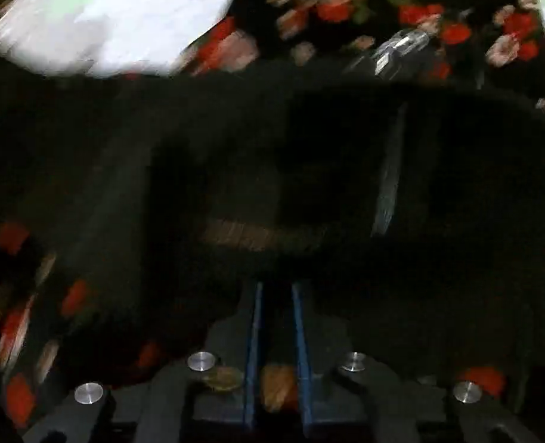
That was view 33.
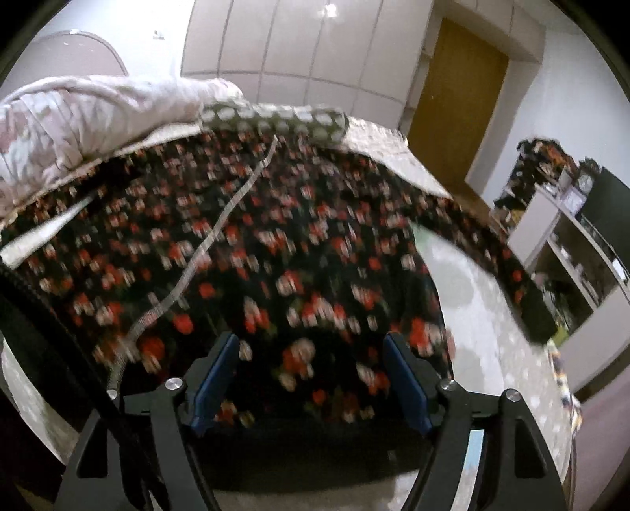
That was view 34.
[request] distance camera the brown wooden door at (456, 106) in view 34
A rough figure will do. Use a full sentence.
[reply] The range from the camera to the brown wooden door at (456, 106) in view 34 is 201 cm.
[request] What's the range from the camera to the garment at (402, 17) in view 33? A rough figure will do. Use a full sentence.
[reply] The distance between the lens and the garment at (402, 17) in view 33 is 15 cm.
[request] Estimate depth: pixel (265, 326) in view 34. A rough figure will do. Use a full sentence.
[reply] The distance between the lens and pixel (265, 326) in view 34 is 18 cm.
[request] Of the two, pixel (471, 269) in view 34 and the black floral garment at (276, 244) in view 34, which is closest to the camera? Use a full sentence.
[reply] Between pixel (471, 269) in view 34 and the black floral garment at (276, 244) in view 34, the one closer to the camera is the black floral garment at (276, 244) in view 34.
